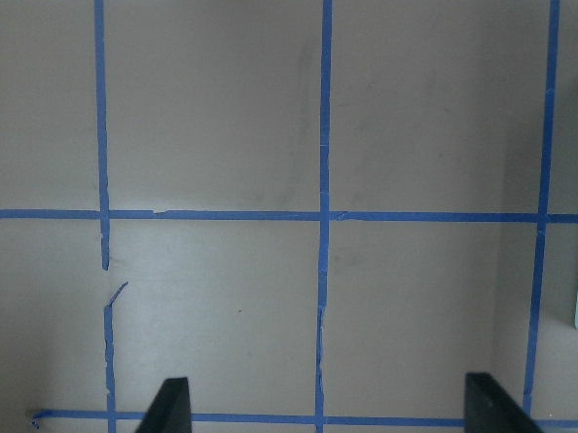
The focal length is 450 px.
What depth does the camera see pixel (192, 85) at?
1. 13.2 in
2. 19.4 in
2. 19.4 in
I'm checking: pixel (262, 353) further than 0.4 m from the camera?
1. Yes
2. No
1. Yes
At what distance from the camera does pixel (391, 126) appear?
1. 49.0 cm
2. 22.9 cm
1. 49.0 cm
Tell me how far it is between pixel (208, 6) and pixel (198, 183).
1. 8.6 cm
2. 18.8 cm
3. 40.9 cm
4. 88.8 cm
2. 18.8 cm
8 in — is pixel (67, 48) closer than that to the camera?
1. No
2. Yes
1. No
